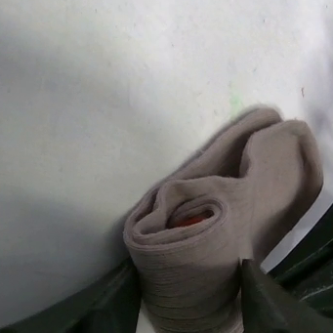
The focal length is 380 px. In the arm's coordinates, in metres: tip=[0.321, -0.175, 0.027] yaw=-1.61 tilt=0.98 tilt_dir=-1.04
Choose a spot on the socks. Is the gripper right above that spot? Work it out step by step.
Socks: pixel (198, 277)
Going straight down, the gripper lands at: (189, 265)
Gap right in the image ≈ -0.008 m, ignoring height (the point only appears right of the landing spot because of the viewpoint)
Gap up in the image ≈ 0.003 m
Image right, in the arm's axes = (cos(yaw), sin(yaw)) = (cos(-1.61), sin(-1.61)) = (-0.039, -0.999)
Image up, in the arm's axes = (-sin(yaw), cos(yaw)) = (0.999, -0.039)
Move = gap right × image right + gap up × image up = -0.008 × (-0.039, -0.999) + 0.003 × (0.999, -0.039) = (0.003, 0.008) m
New position = tip + move = (0.321, -0.175) + (0.003, 0.008) = (0.324, -0.167) m
Distance to move = √(0.003² + 0.008²) = 0.009 m
Lined up (within 0.02 m)? 0.009 < 0.02, so yes
